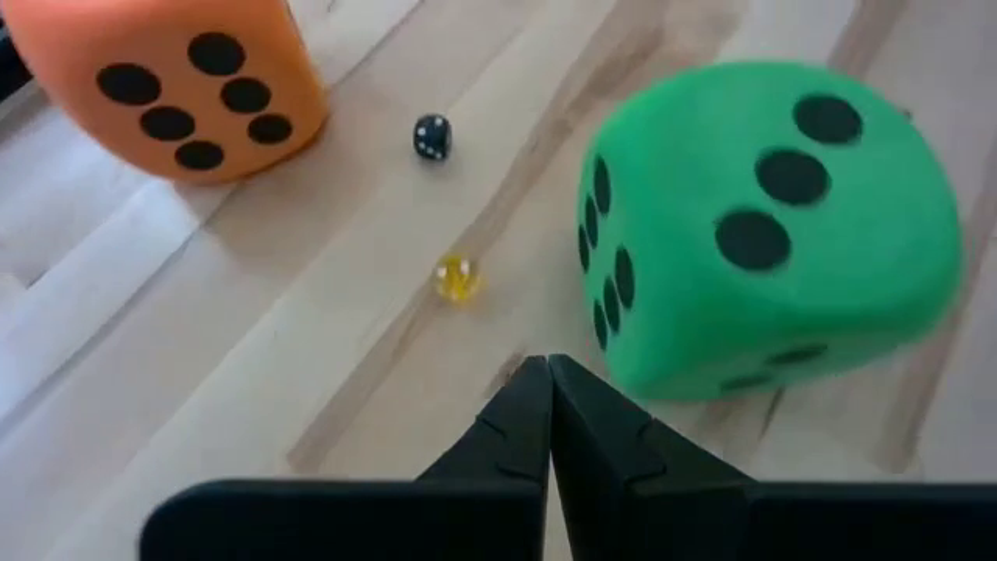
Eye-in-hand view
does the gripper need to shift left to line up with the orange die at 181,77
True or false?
true
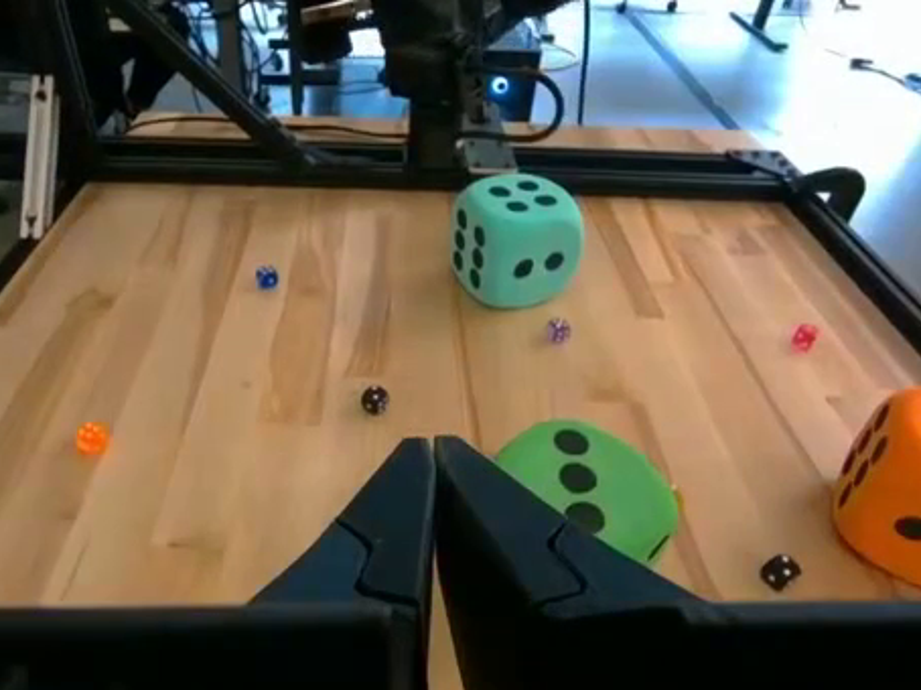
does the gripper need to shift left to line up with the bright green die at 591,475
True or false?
false
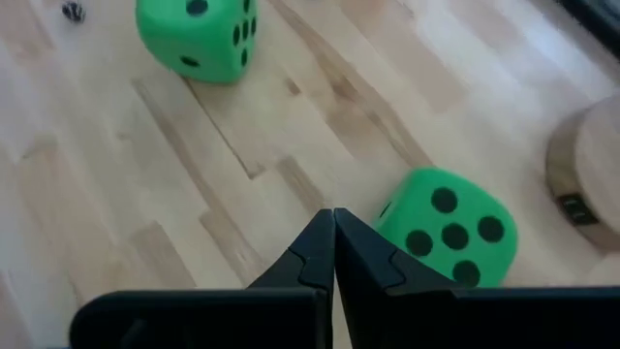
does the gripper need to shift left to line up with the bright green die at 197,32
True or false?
true
